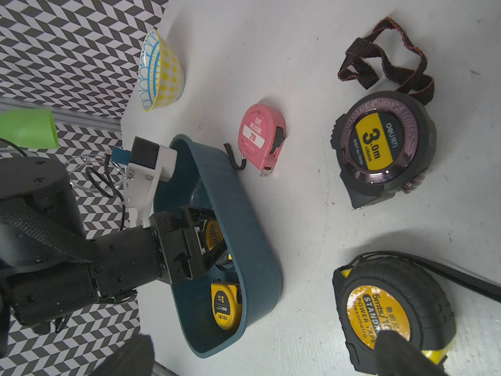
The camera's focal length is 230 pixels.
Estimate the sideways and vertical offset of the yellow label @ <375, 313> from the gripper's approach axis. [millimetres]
Right by 79 mm and down by 36 mm.
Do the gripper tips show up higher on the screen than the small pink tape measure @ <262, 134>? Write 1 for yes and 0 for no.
0.
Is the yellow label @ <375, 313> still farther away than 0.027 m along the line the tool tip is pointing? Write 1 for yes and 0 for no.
1
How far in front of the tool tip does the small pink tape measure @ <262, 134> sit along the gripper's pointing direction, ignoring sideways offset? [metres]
0.181 m.
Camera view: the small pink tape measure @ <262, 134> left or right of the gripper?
Right.
